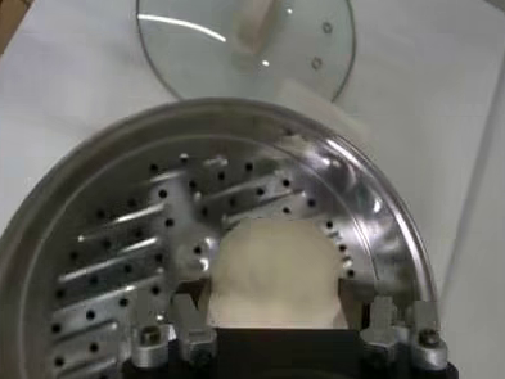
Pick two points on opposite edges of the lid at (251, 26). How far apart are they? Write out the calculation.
Actual span: about 28.0 cm
Edge pixels: (138, 26), (352, 26)
Span in the image = 352 - 138 = 214 px
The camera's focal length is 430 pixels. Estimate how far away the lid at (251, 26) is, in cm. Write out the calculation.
Depth = focal length * actual span / span in the image = 430 * 28.0 / 214 = 56.3 cm
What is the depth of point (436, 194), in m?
0.570
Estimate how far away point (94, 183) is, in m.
0.285
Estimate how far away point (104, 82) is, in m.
0.487
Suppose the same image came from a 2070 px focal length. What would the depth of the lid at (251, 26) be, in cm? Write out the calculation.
Depth = focal length * actual span / span in the image = 2070 * 28.0 / 214 = 270.8 cm
